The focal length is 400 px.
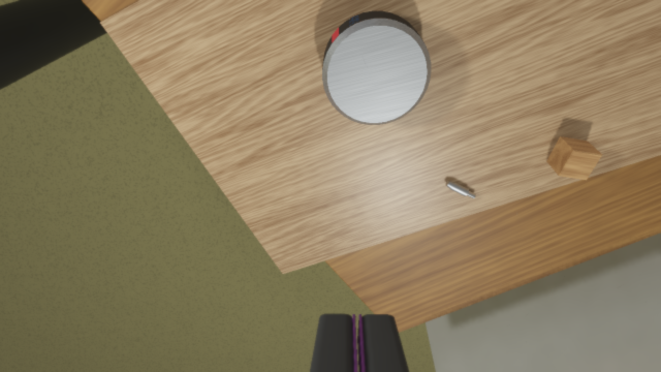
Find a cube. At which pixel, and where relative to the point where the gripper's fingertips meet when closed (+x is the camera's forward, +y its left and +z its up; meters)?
[573, 158], offset (0.255, -0.210, 0.061)

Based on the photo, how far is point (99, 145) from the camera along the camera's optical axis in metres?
1.44

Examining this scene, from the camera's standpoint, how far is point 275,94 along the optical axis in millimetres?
358

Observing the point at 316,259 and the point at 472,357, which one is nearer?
the point at 316,259

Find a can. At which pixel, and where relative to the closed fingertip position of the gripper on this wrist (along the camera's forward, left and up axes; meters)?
(376, 68), offset (0.204, -0.028, 0.126)

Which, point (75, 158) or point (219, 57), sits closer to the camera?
point (219, 57)

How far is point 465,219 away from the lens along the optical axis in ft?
1.43

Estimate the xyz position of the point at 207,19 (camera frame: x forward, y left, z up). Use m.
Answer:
(0.323, 0.099, 0.134)

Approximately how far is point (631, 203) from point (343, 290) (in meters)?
1.52

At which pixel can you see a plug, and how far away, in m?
(460,189), 0.403 m

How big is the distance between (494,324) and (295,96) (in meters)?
0.53

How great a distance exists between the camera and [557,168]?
37.4cm

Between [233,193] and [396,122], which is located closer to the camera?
[396,122]

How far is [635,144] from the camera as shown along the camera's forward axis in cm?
38.1

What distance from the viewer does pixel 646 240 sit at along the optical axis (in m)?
0.62

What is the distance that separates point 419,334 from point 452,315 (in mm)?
1418

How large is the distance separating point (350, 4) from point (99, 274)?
1906 mm

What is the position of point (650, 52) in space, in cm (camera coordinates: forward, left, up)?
(33.3, -26.4, 11.1)

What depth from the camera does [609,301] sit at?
0.59m

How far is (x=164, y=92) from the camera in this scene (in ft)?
1.18
